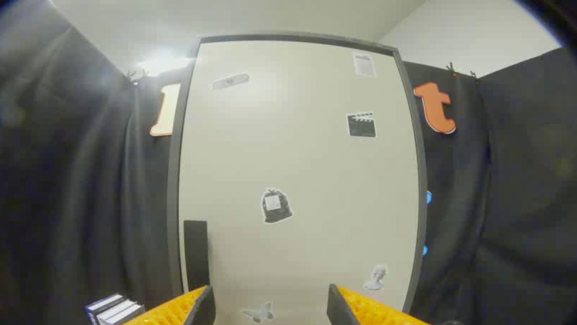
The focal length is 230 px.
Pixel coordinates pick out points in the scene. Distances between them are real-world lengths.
What's the as-the-crow-flies distance from pixel (323, 226) to pixel (457, 298)?

Just about 1.025m.

What's the as-the-crow-flies distance from pixel (149, 197) to pixel (119, 162)?

Just about 0.240m.

What's the as-the-crow-flies distance from pixel (153, 145) to pixel (132, 256)?

Just about 0.545m.

Guess how far pixel (132, 256) is from the lens.

Close to 0.696m.

closest to cam between pixel (323, 226) and pixel (149, 197)?

The closer one is pixel (323, 226).

